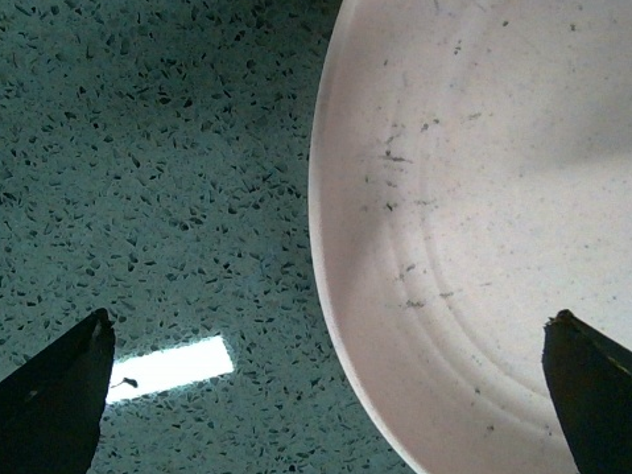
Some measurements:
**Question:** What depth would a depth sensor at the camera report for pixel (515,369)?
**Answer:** 15.8 centimeters

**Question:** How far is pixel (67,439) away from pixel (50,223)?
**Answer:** 7.6 centimeters

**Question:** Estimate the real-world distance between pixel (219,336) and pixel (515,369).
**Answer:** 8.6 centimeters

